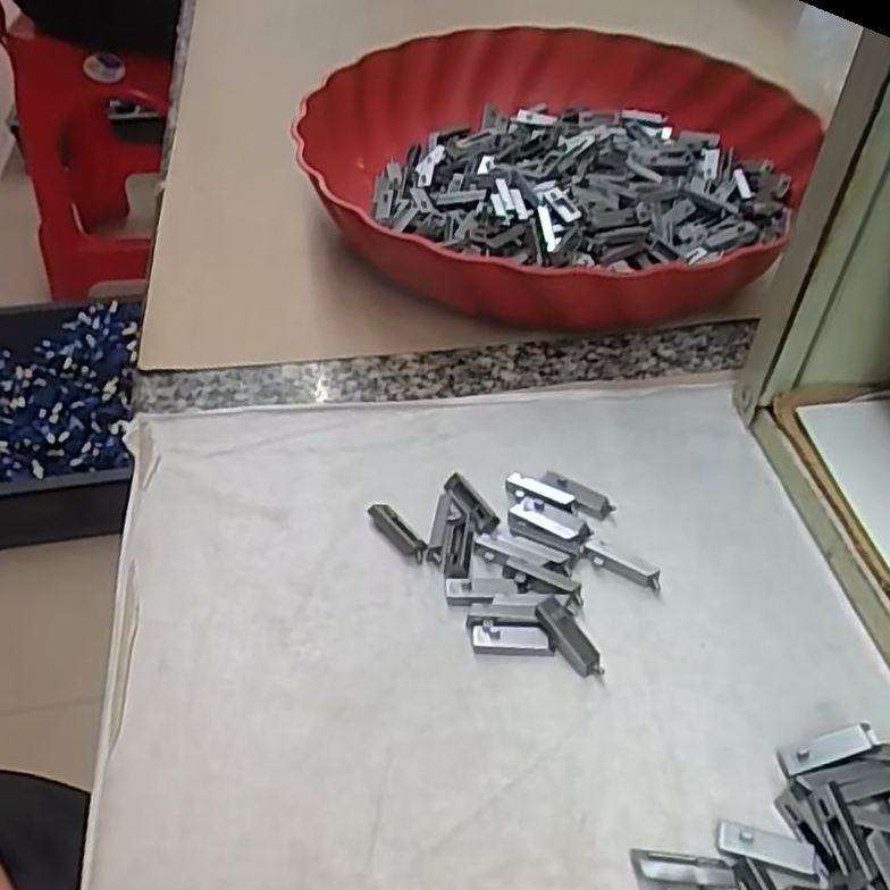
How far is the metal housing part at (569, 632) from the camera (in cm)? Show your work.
Edges: (546, 597), (600, 674)
True size ≈ 2.9 cm
Apparent size = √((600 - 546)² + (674 - 597)²) = 94 px
Focal length ≈ 820 px
Distance = focal length × true size / apparent size = 820 × 2.9 / 94 = 25.3 cm
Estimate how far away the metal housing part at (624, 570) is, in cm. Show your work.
Edges: (584, 549), (659, 581)
True size ≈ 2.7 cm
Apparent size = √((659 - 584)² + (581 - 549)²) = 82 px
Distance = focal length × true size / apparent size = 820 × 2.7 / 82 = 27.0 cm
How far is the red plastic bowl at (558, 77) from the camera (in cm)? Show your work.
Edges: (293, 136), (822, 136)
True size ≈ 26.3 cm
Apparent size = 822 - 293 = 529 px
Distance = focal length × true size / apparent size = 820 × 26.3 / 529 = 40.8 cm
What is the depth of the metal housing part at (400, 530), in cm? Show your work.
Edges: (370, 505), (423, 558)
True size ≈ 2.5 cm
Apparent size = √((423 - 370)² + (558 - 505)²) = 75 px
Distance = focal length × true size / apparent size = 820 × 2.5 / 75 = 27.3 cm
